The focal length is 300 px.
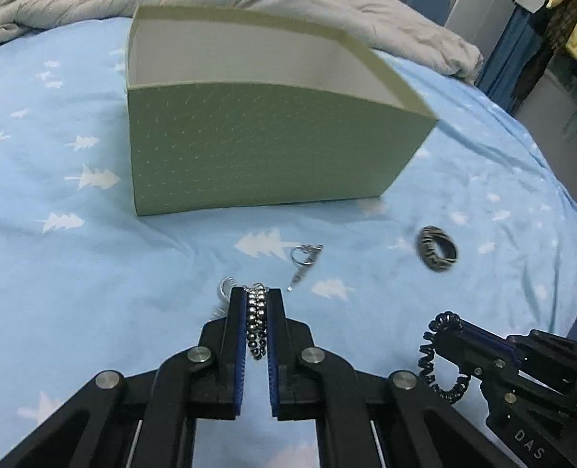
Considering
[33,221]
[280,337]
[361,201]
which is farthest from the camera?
[361,201]

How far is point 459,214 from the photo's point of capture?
337mm

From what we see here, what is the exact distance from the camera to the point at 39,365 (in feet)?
0.388

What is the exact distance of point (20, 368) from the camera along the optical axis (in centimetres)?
11.0

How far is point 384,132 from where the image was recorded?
21.8 centimetres

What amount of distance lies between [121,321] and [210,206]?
0.108 m

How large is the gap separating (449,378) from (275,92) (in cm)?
24.5

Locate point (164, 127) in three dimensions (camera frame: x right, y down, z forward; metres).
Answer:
(-0.068, -0.059, 0.148)

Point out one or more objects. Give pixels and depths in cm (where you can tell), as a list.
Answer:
- open green box (261, 147): 19.1 cm
- bead-chain necklace (257, 320)

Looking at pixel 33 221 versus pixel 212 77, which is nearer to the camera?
pixel 33 221

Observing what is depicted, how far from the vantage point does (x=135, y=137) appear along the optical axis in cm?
14.4

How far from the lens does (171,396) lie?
56 millimetres

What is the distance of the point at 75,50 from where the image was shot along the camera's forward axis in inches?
12.54

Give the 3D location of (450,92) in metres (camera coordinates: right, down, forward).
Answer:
(0.460, -0.380, 0.672)

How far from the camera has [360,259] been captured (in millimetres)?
241

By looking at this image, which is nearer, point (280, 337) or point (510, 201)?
point (280, 337)

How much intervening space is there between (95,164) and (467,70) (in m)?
1.153

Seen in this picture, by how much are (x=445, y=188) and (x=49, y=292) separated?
0.437 meters
